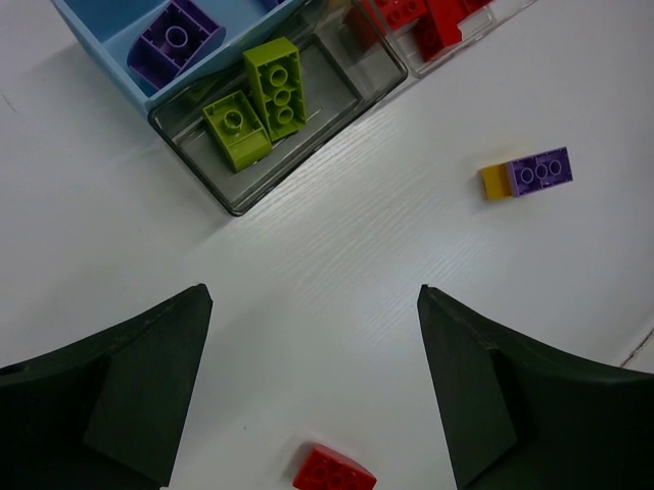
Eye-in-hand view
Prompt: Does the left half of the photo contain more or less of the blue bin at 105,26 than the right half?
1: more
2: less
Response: 1

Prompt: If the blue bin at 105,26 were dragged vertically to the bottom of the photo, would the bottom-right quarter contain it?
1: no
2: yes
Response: 1

